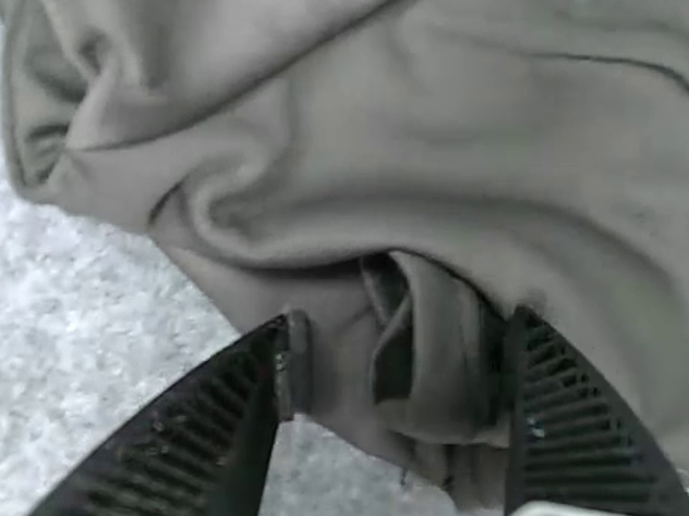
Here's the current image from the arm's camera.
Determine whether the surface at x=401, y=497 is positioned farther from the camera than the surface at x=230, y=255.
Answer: Yes
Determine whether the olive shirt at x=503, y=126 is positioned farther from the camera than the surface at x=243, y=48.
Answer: Yes
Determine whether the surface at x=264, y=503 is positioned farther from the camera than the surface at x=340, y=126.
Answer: Yes
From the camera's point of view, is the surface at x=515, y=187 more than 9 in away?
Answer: No
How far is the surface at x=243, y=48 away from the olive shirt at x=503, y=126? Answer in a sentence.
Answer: The distance is about 2 in.
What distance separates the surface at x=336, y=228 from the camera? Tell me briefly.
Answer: Depth: 5 in.
